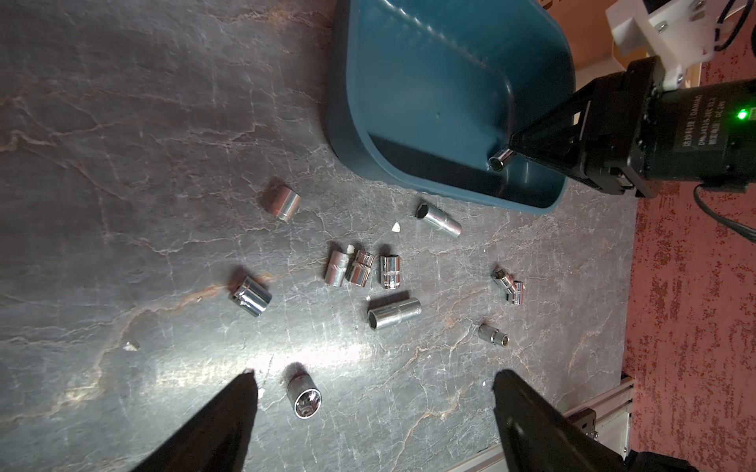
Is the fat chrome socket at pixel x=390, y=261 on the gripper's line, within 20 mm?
No.
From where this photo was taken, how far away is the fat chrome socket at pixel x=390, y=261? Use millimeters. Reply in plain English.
Looking through the camera, the fat chrome socket at pixel x=390, y=261 is about 221 mm away.
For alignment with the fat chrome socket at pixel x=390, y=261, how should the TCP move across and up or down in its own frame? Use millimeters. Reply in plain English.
The alignment correction needed for the fat chrome socket at pixel x=390, y=261 in the end effector's frame is 13 mm to the right and 31 mm down.
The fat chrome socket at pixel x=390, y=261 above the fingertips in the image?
Yes.
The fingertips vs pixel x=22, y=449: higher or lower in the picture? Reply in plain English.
The fingertips are higher in the picture.
